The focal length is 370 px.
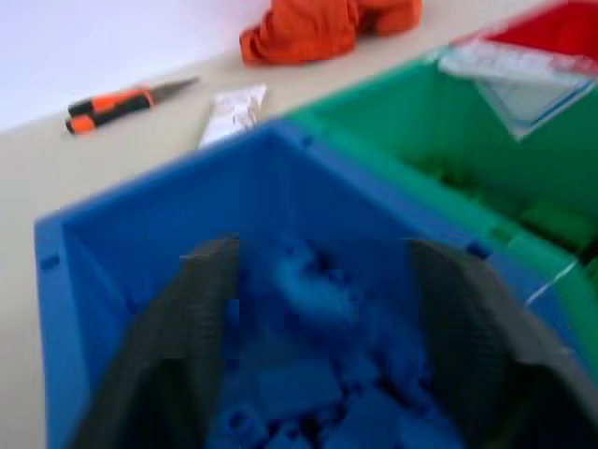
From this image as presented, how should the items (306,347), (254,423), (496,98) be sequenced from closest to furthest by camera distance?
(254,423) → (306,347) → (496,98)

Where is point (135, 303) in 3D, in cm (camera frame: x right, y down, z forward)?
(-8.5, 4.1, 19.0)

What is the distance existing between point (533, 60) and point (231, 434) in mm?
239

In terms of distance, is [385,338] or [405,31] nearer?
[385,338]

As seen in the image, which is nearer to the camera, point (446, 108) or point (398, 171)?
point (398, 171)

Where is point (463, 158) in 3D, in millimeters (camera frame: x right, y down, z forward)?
(111, -45, 247)

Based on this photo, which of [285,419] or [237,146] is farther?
[237,146]

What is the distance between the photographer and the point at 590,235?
0.189 m

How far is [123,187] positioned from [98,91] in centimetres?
42.4

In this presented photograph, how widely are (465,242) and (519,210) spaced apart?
145mm

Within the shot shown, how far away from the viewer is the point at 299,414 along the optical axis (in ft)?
0.449

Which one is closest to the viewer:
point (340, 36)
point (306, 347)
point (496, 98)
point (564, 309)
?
point (564, 309)

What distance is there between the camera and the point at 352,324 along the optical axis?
0.168 metres

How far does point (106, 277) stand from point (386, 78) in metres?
0.179

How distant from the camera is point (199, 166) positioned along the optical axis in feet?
0.587

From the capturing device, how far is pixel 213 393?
76mm

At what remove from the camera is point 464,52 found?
0.218 m

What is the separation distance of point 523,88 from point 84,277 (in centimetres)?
23.8

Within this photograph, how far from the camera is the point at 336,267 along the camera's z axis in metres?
0.195

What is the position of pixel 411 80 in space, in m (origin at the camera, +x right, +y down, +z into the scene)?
(0.065, -0.083, 0.211)

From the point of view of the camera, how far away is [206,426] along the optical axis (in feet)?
0.234

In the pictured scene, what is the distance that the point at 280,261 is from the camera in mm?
202
